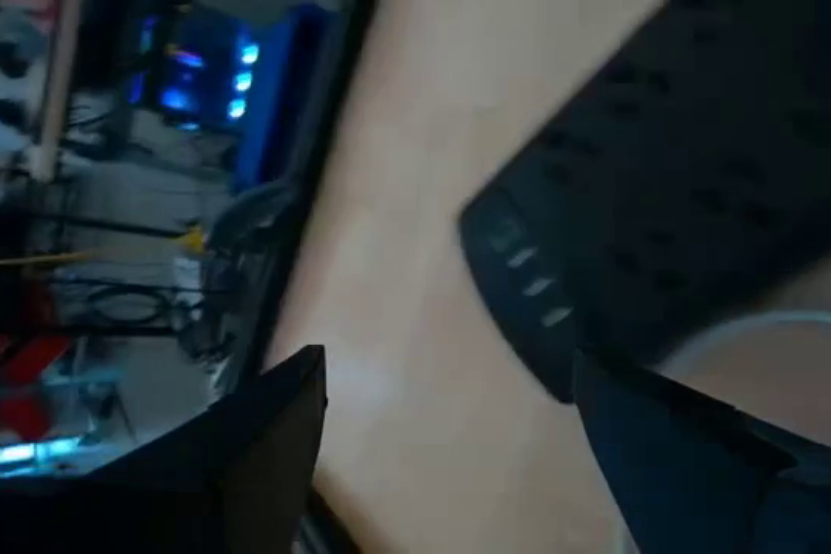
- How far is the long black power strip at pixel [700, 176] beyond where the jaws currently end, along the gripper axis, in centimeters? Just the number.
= 7.5
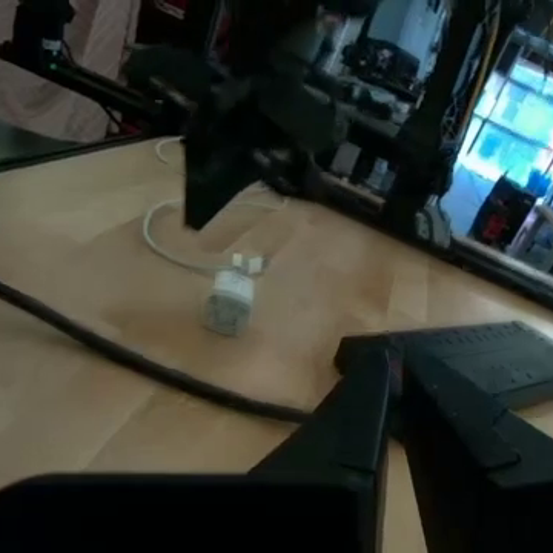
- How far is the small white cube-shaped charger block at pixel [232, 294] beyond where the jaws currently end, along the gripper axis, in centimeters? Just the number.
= 23.3
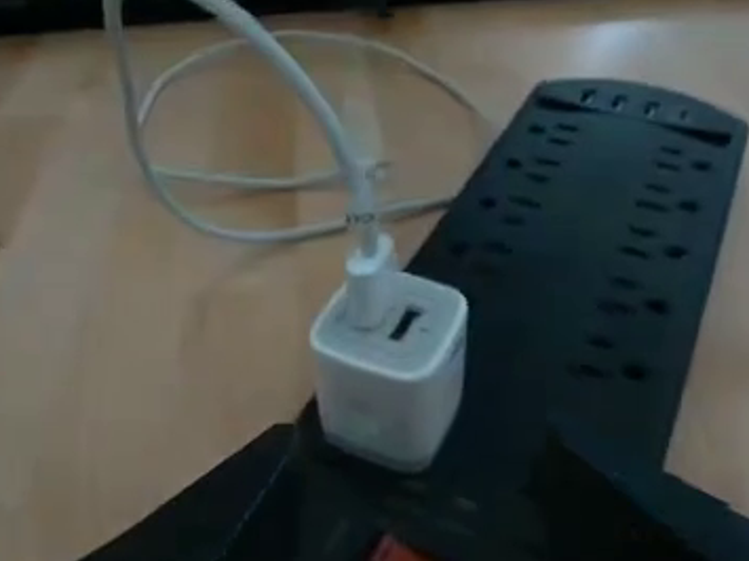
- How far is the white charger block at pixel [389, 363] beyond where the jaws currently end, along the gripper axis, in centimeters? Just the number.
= 4.9
